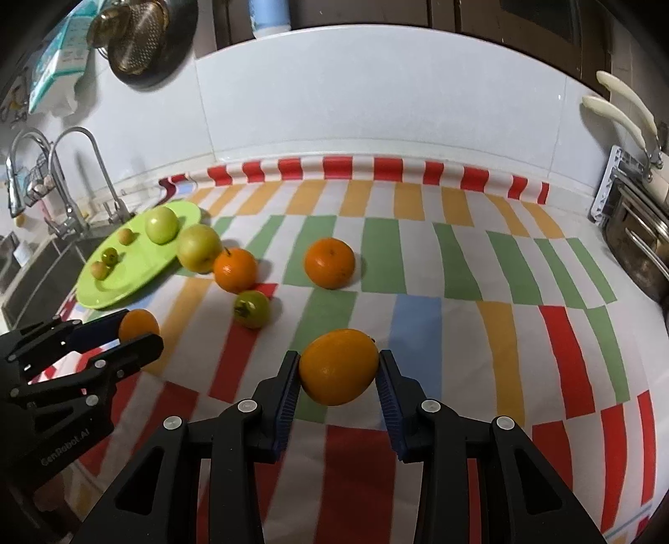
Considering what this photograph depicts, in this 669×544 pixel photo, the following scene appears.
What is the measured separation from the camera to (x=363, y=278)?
0.736 ft

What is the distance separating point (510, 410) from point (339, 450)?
116mm

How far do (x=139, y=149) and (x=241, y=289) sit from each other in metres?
0.479

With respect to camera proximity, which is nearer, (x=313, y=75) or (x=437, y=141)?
(x=313, y=75)

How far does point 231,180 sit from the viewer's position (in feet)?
1.300

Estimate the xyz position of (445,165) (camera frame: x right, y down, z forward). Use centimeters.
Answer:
(15.6, -17.8, 32.0)

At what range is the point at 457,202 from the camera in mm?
313

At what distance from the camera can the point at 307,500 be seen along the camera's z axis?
10.8cm

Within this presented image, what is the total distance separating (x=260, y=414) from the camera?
0.237 feet

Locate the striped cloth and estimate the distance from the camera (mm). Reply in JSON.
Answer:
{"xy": [501, 334], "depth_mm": 173}

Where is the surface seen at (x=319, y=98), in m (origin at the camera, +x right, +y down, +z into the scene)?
(-0.027, -0.274, 0.300)

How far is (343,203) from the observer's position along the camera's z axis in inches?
12.52

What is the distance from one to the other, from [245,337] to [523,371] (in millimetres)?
215

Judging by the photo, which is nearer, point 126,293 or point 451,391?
point 451,391

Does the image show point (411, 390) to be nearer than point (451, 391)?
Yes

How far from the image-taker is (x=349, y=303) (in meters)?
0.205

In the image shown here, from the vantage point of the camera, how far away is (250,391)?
0.157 metres

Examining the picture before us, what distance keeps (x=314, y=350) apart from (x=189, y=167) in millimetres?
472
